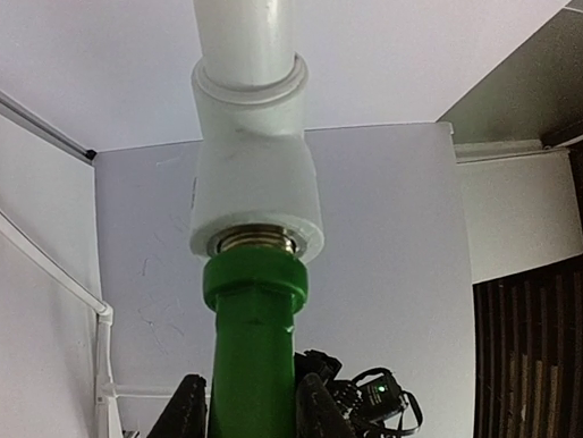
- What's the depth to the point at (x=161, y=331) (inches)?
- about 35.1 inches
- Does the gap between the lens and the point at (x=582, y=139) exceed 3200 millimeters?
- nope
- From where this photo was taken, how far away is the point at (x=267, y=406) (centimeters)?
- about 7.3 centimeters
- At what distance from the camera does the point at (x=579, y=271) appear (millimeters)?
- about 1658 millimeters
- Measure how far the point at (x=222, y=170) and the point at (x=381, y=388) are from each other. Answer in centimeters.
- about 46.4 centimeters
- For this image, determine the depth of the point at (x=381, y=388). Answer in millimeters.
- about 471 millimeters
